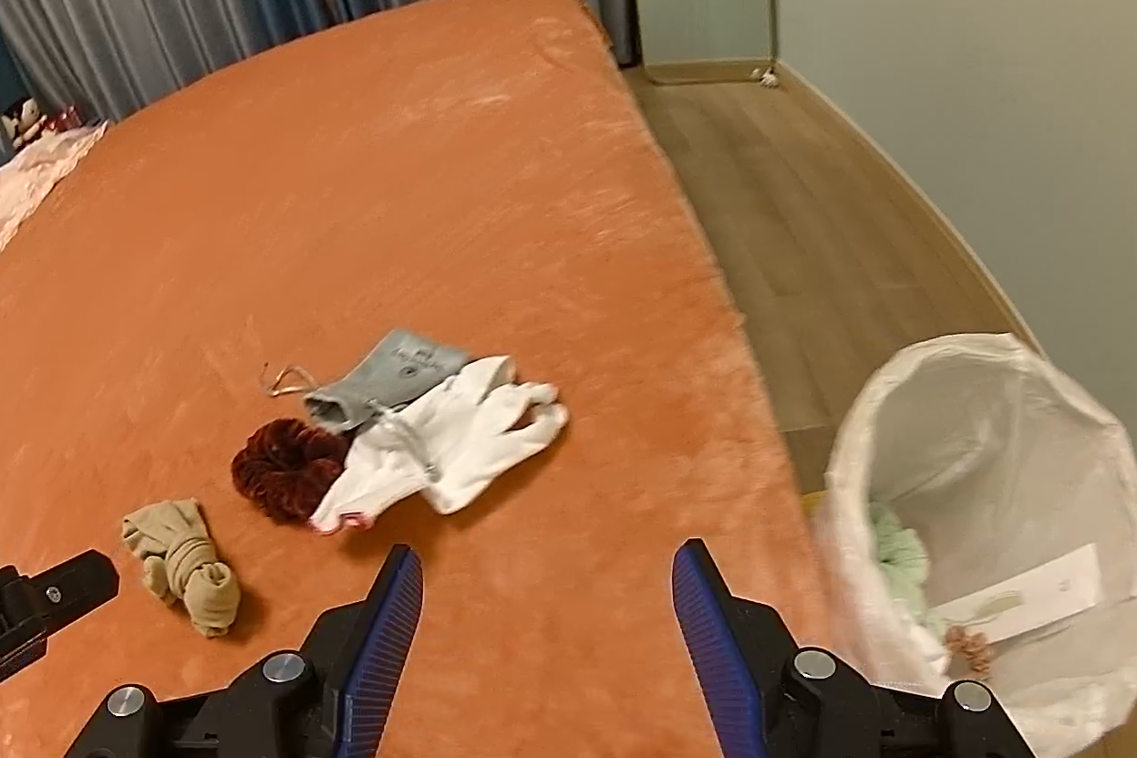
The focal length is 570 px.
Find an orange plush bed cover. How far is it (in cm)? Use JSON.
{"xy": [454, 168], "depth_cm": 52.0}
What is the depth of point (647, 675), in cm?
23.6
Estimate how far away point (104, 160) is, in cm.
95.6
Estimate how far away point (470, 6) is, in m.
0.98
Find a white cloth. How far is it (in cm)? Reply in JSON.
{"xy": [454, 427], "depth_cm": 31.0}
